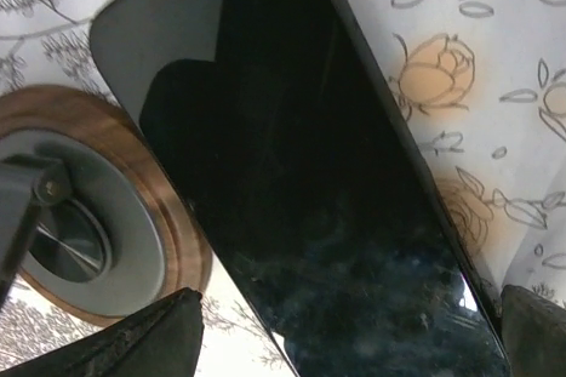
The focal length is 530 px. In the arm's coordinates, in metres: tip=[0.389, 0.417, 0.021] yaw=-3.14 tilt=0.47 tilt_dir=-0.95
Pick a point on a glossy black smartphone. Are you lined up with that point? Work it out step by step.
Glossy black smartphone: at (272, 124)
Going straight down, the gripper lands at: (357, 284)
Gap right in the picture ≈ -0.022 m
Gap up in the picture ≈ 0.048 m
Picture right, in the arm's axes = (cos(yaw), sin(yaw)) = (cos(-3.14), sin(-3.14)) = (-1.000, -0.002)
Picture up, in the arm's axes = (-sin(yaw), cos(yaw)) = (0.002, -1.000)
Move = gap right × picture right + gap up × picture up = -0.022 × (-1.000, -0.002) + 0.048 × (0.002, -1.000) = (0.022, -0.048) m
New position = tip + move = (0.389, 0.417) + (0.022, -0.048) = (0.411, 0.369) m
Length of the move = √(0.022² + (-0.048)²) = 0.053 m
Lined up (within 0.02 m)? 0.053 ≥ 0.02, so no
